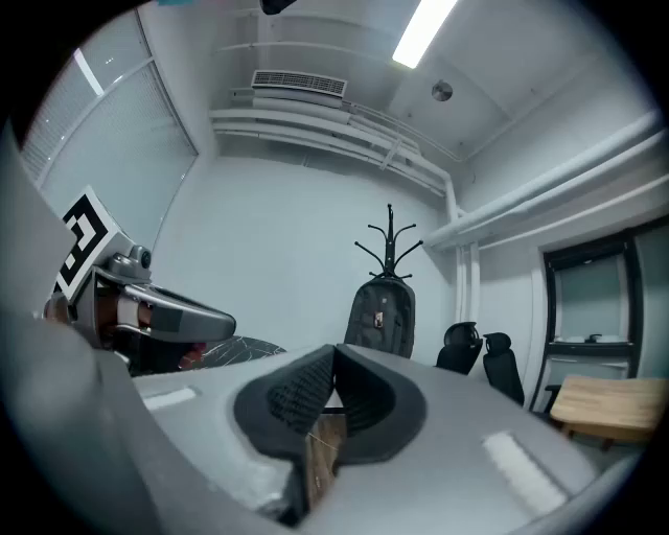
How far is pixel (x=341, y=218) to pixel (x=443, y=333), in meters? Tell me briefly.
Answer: That's roughly 1.87 meters.
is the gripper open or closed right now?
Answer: it looks closed, with the tips of the jaws meeting.
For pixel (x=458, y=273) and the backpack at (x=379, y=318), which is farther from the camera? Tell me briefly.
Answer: Pixel (x=458, y=273) is more distant.
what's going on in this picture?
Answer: it's a fisheye view from a gripper in a white-walled room, with a bag by a coat rack, some dark chairs, a wooden table and pipes running along the walls and ceiling.
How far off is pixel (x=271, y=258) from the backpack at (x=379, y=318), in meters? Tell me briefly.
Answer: About 1.10 meters, straight-line.
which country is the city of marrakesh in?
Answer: morocco
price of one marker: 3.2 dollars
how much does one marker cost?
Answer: 3.2 dollars
